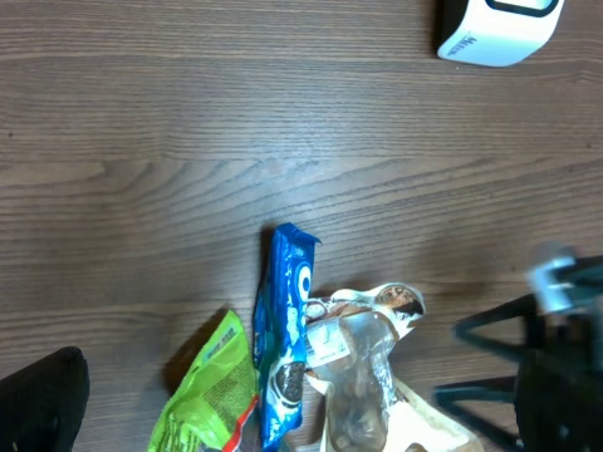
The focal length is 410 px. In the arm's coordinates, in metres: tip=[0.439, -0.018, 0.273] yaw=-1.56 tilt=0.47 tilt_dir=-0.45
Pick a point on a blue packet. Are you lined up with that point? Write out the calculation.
Blue packet: pixel (285, 325)
Going straight down, the gripper lands at: (227, 252)
Gap right in the image ≈ 0.043 m
Gap up in the image ≈ -0.055 m
Image right, in the arm's axes = (cos(yaw), sin(yaw)) = (cos(-1.56), sin(-1.56)) = (0.011, -1.000)
Image up, in the arm's axes = (-sin(yaw), cos(yaw)) = (1.000, 0.011)
Move = gap right · image right + gap up · image up = 0.043 · (0.011, -1.000) + (-0.055) · (1.000, 0.011) = (-0.055, -0.044) m
Goal = tip + move = (0.439, -0.018) + (-0.055, -0.044) = (0.384, -0.062) m
Length of the move = √((-0.055)² + (-0.044)²) = 0.070 m
Lined up (within 0.02 m)? 0.070 ≥ 0.02, so no
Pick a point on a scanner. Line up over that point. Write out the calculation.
Scanner: pixel (498, 26)
Going straight down, the gripper lands at: (227, 252)
Gap right in the image ≈ 0.225 m
Gap up in the image ≈ 0.197 m
Image right, in the arm's axes = (cos(yaw), sin(yaw)) = (cos(-1.56), sin(-1.56)) = (0.011, -1.000)
Image up, in the arm's axes = (-sin(yaw), cos(yaw)) = (1.000, 0.011)
Move = gap right · image right + gap up · image up = 0.225 · (0.011, -1.000) + 0.197 · (1.000, 0.011) = (0.199, -0.223) m
Goal = tip + move = (0.439, -0.018) + (0.199, -0.223) = (0.638, -0.241) m
Length of the move = √(0.199² + (-0.223)²) = 0.299 m
Lined up already (within 0.02 m)? 0.299 ≥ 0.02, so no
